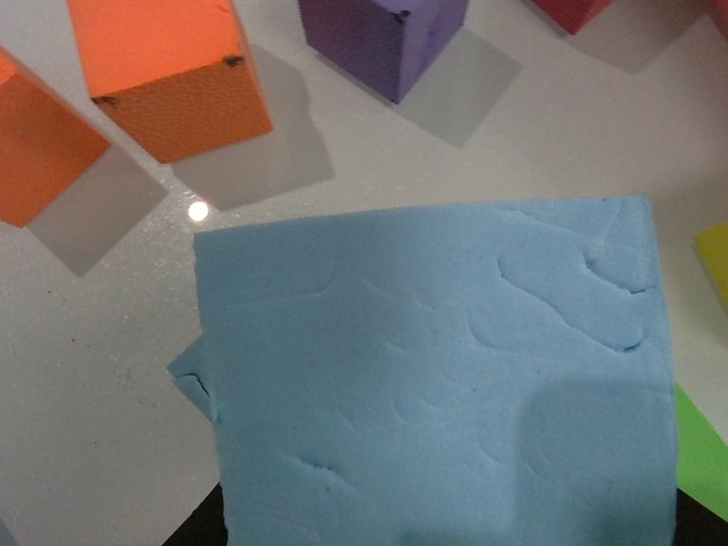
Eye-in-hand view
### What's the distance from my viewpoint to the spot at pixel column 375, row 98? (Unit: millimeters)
The range from the camera to the spot at pixel column 375, row 98 is 232 millimeters.

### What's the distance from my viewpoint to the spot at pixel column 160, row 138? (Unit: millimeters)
The range from the camera to the spot at pixel column 160, row 138 is 201 millimeters.

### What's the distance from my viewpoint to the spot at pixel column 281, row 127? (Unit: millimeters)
The range from the camera to the spot at pixel column 281, row 127 is 230 millimeters.

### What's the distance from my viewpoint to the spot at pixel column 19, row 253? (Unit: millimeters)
The range from the camera to the spot at pixel column 19, row 253 is 222 millimeters.

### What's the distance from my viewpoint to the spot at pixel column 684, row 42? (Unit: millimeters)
The range from the camera to the spot at pixel column 684, row 42 is 237 millimeters.

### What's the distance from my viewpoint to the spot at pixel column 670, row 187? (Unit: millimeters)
The range from the camera to the spot at pixel column 670, row 187 is 223 millimeters.

